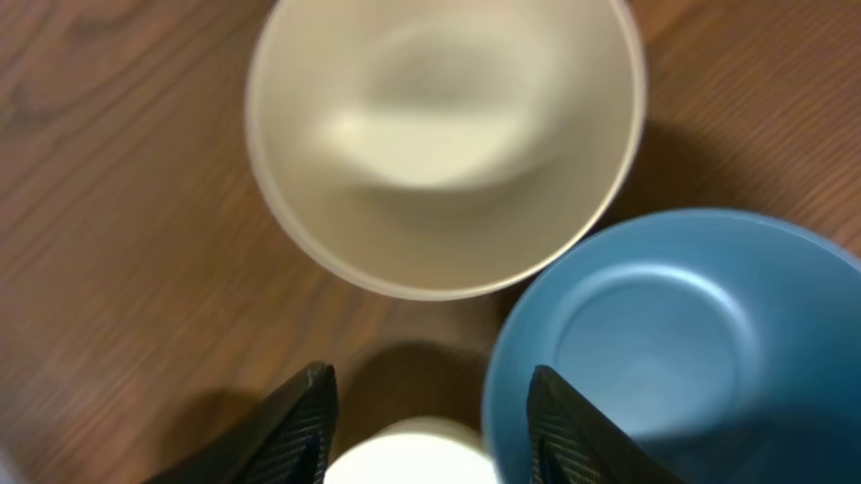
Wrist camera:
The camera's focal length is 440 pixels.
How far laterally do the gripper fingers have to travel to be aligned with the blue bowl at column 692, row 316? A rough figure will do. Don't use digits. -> One hundred thirty-nine millimetres to the right
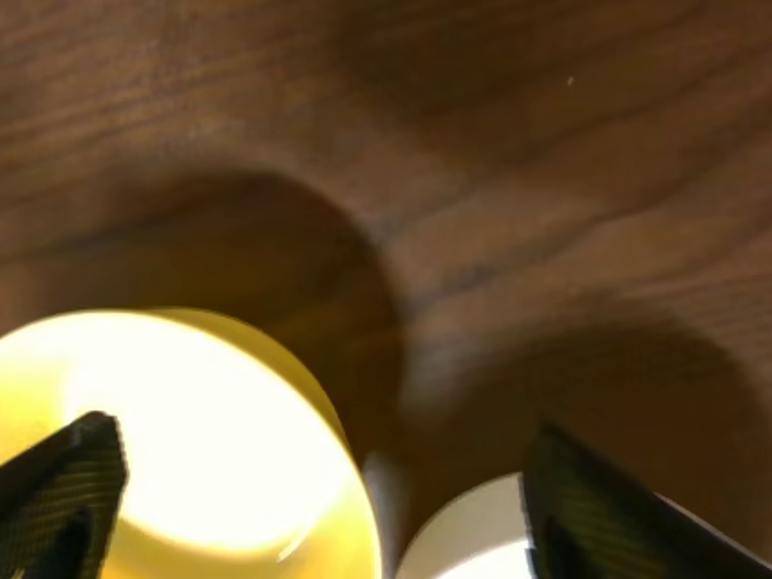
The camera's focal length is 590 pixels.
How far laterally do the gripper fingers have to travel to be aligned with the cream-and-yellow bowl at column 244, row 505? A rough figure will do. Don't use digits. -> Twenty-two millimetres to the left
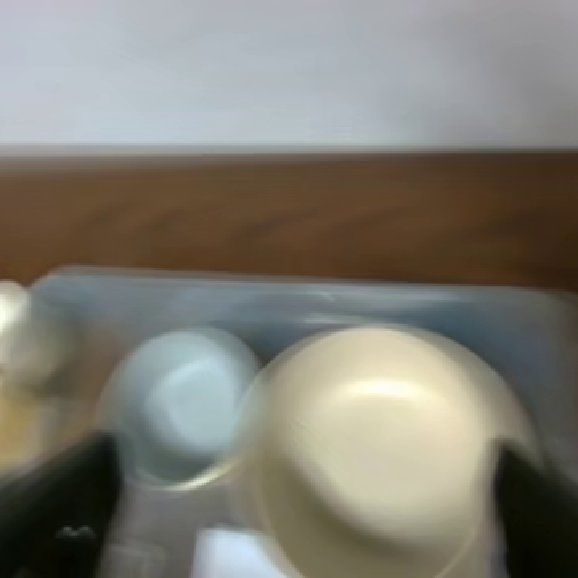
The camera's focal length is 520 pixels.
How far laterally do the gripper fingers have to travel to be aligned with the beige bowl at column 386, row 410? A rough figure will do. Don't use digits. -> Fifty-nine millimetres to the right
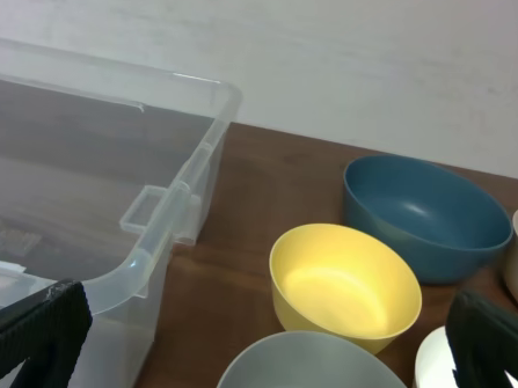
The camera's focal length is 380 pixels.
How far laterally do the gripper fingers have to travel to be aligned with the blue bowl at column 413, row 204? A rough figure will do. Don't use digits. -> One hundred seventy-nine millimetres to the right
